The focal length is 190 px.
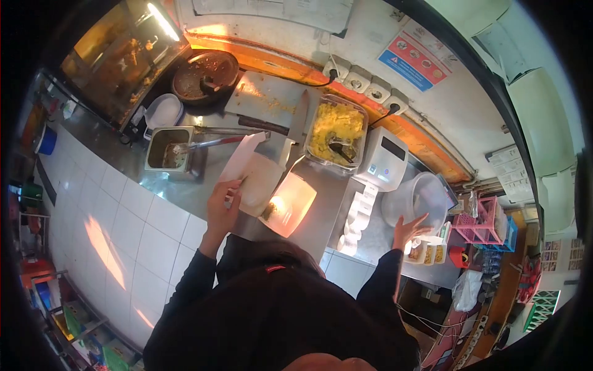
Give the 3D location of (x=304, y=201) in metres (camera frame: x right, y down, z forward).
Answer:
(0.015, 0.020, 0.619)

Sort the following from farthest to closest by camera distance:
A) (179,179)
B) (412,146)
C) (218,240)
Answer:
(412,146)
(179,179)
(218,240)

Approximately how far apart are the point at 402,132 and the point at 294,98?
0.52m

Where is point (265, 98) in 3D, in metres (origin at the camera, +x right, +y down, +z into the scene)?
(-0.141, -0.386, 0.683)

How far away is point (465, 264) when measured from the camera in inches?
33.53

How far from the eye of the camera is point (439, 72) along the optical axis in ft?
1.23

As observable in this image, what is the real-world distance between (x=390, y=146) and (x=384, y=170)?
0.10m

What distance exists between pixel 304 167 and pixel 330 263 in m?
1.00

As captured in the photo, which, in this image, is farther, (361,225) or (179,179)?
(361,225)

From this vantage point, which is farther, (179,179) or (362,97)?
(362,97)

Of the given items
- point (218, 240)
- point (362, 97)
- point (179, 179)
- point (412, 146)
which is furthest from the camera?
point (412, 146)

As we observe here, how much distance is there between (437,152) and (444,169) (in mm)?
135

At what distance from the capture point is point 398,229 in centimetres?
58.5

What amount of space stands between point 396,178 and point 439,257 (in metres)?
0.64

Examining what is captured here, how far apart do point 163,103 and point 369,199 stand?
0.95 meters

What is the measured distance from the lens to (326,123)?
673 mm

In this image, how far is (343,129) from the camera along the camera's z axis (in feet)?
2.29

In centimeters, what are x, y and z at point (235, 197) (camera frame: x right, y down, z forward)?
(-15.0, 0.6, 42.6)

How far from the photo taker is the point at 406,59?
0.41m

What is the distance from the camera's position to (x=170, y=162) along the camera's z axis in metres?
0.58

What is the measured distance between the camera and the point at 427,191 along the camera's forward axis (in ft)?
2.76

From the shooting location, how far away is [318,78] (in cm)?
65.7

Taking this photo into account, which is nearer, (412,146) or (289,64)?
(289,64)
